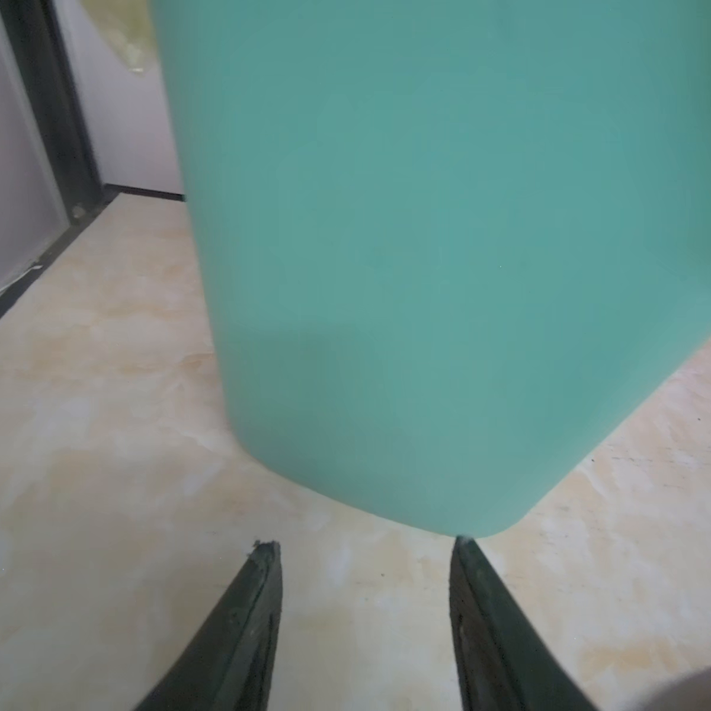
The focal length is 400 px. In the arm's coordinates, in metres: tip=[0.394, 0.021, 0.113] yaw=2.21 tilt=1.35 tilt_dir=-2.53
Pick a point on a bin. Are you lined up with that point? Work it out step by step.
Bin: at (463, 247)
Where the gripper would land, going straight down: (322, 687)
Offset right in the image ≈ 0.018 m
Offset up in the image ≈ 0.048 m
Image right, in the arm's axes = (cos(yaw), sin(yaw)) = (cos(2.21), sin(2.21)) = (-0.597, 0.803)
Image up, in the arm's axes = (-sin(yaw), cos(yaw)) = (-0.803, -0.597)
Move = offset right × image right + offset up × image up = 0.018 × (-0.597, 0.803) + 0.048 × (-0.803, -0.597) = (-0.049, -0.014) m
Target = tip + move = (0.394, 0.021) + (-0.049, -0.014) = (0.345, 0.007) m
Length of the move = √((-0.049)² + (-0.014)²) = 0.051 m
Lined up (within 0.02 m)? 0.051 ≥ 0.02, so no
